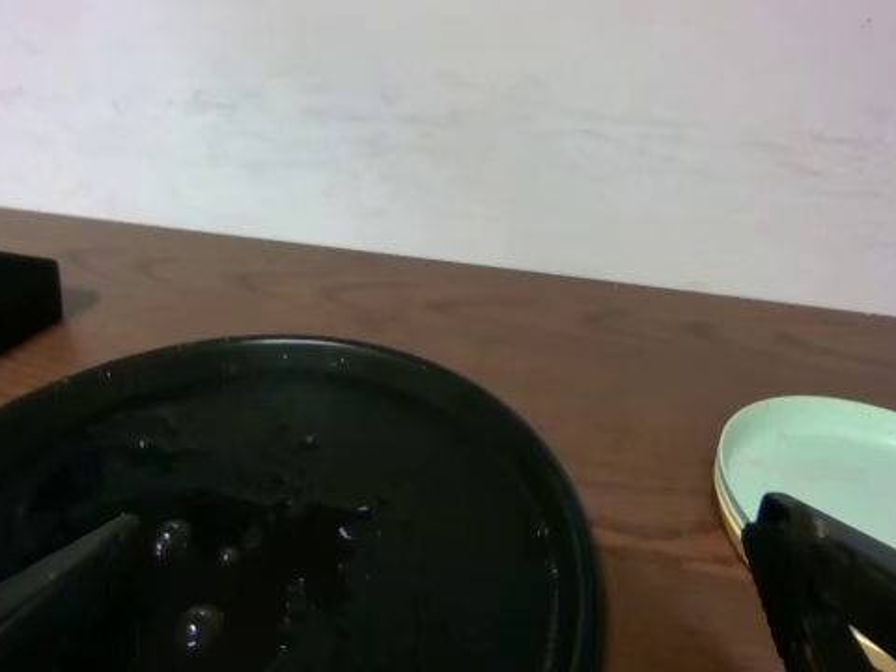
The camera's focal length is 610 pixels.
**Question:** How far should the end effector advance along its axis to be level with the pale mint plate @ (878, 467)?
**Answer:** 22.4 centimetres.

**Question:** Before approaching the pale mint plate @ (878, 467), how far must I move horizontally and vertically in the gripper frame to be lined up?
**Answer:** Right by 26.4 centimetres and down by 15.1 centimetres.

